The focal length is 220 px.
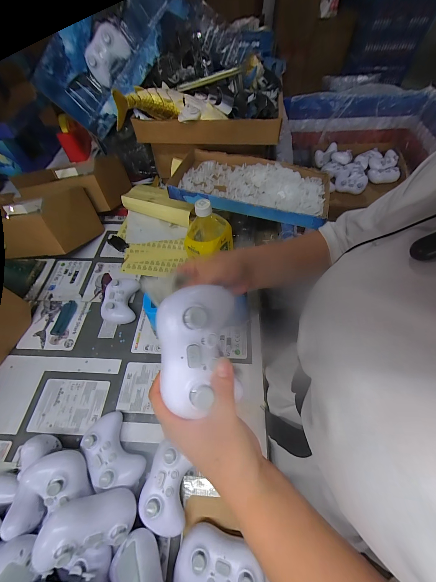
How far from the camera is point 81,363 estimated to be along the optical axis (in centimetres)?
45.4

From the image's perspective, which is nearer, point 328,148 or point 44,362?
point 44,362

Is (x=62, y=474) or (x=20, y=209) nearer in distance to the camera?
(x=62, y=474)

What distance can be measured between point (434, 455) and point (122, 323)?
19.55 inches

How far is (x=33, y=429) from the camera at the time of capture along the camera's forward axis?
1.301ft

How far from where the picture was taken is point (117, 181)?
652 millimetres

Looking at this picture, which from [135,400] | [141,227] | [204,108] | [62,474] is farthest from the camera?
[141,227]

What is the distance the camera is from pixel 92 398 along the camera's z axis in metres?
0.418

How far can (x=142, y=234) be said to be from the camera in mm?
648

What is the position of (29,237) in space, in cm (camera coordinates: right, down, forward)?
(-47.0, -13.4, 54.4)

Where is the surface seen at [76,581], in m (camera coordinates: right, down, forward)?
(-0.170, 0.347, 0.261)

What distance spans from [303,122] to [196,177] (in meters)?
0.705

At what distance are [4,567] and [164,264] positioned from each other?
0.522m

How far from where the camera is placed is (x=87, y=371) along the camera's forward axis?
1.461 feet

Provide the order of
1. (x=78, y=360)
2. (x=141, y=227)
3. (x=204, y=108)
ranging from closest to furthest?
(x=78, y=360) < (x=204, y=108) < (x=141, y=227)

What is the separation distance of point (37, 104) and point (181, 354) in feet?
3.868

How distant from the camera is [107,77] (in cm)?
55.1

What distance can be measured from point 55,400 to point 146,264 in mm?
351

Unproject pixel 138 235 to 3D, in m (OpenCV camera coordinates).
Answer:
(-0.235, -0.166, 0.647)

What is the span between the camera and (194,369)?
0.169m

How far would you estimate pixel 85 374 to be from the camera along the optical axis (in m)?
0.442

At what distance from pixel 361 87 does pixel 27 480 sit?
4.975ft

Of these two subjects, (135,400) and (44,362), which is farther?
(44,362)
